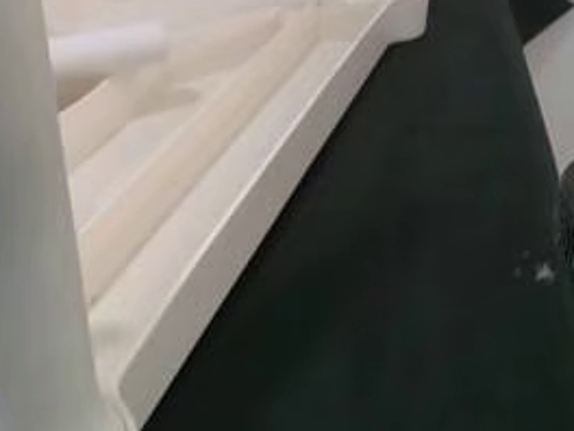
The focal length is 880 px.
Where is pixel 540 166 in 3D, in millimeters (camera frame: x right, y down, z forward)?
(112, -23, 403)

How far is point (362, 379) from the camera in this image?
0.911ft

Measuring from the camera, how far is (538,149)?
0.417m

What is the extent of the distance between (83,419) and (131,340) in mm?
67

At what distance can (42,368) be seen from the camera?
7.57 inches

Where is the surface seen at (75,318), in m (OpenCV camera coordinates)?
(-0.048, 0.023, 0.196)

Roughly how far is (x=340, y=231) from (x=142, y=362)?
11.9cm

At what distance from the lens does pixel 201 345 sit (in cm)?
28.8

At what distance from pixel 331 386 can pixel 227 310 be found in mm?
48

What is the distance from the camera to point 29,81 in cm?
16.7

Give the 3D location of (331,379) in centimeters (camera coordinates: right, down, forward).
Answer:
(1.3, 4.9, 27.7)

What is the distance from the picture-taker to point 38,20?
167mm

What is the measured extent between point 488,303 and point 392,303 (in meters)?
0.033

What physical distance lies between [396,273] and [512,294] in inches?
1.57

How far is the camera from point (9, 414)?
194 millimetres

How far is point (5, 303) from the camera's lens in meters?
0.181

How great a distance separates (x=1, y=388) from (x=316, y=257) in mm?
161

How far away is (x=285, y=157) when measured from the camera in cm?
36.1
